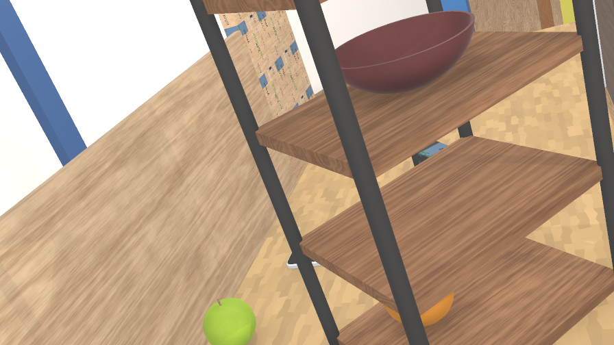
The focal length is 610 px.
Pixel (230, 41) and the bowl at (403, 45): distance? No need to be exact. -> 1089mm
Pixel (423, 122) and pixel (552, 148): distance? No need to be exact. -> 558mm
Pixel (602, 129) and pixel (567, 85): distance? No need to be exact. -> 631mm
Pixel (38, 294) and pixel (405, 308): distance? No need to be exact. -> 662mm
depth of the bowl at (403, 45)
No need to be exact. -> 630mm
As seen in the photo, which lies farther from the camera: pixel (405, 308) or pixel (552, 148)? -> Pixel (552, 148)
Assess if pixel (230, 41) is at a larger distance from the camera than pixel (423, 122). (Y/N) -> Y
Okay, pixel (567, 85) versus pixel (38, 294): which one's closer to the camera? -> Pixel (38, 294)
